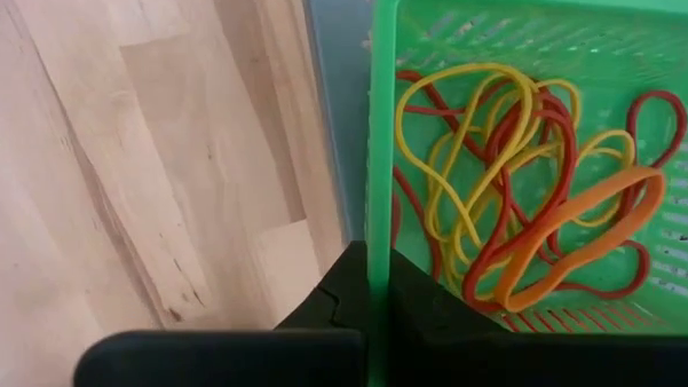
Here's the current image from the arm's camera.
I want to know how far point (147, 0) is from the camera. Approx. 228mm
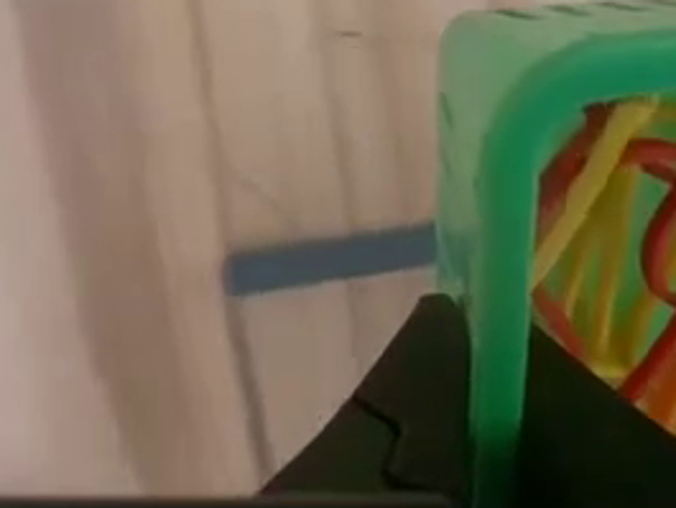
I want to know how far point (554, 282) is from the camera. Approx. 141mm
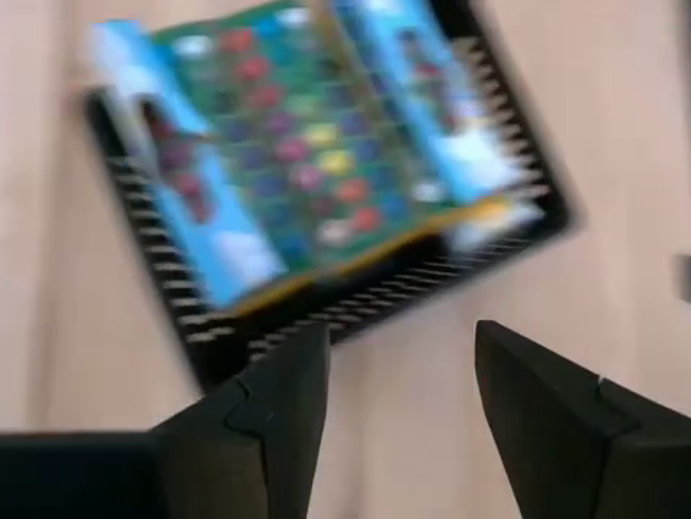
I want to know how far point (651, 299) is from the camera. Approx. 249mm
